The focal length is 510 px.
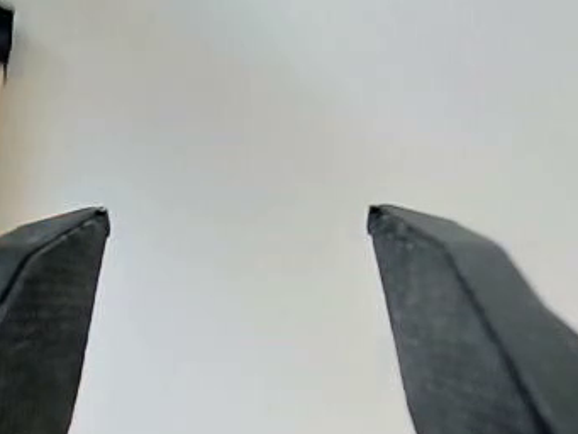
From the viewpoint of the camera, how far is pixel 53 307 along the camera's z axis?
75 mm

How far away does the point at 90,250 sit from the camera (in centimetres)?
8.9

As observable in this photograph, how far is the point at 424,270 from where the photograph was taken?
0.077m

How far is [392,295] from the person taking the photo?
92mm

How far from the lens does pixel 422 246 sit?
0.254ft

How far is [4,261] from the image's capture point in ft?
0.220

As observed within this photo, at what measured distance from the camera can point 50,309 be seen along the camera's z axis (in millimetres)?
74

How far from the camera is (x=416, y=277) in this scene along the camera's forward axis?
0.264ft
